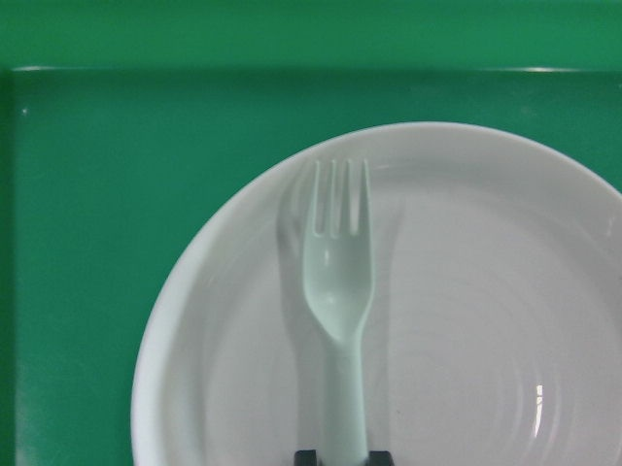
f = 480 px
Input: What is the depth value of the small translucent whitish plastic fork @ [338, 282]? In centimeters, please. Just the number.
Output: 15.8
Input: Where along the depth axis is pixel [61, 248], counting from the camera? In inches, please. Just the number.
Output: 6.4
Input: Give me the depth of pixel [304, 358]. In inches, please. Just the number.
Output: 6.1
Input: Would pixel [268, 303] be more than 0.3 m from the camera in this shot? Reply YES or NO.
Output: NO
